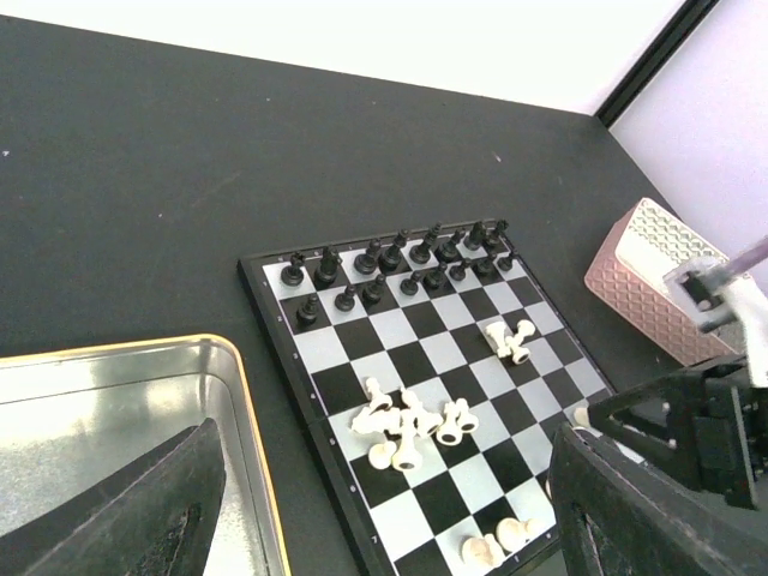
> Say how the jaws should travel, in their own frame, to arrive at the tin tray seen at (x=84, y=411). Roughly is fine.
18 cm left, then 11 cm down, then 14 cm forward
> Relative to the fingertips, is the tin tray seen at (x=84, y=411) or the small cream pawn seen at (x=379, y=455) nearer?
The small cream pawn
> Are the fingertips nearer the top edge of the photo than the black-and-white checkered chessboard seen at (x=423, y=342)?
No
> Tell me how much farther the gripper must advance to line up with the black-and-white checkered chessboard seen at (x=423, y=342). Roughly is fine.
25 cm
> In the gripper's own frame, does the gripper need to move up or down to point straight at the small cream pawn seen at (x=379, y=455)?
Down
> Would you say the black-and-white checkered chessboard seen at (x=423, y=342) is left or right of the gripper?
Right
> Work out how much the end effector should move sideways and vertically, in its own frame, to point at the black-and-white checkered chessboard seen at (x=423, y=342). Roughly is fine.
3 cm right, then 13 cm down
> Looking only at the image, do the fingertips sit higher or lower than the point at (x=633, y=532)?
Higher
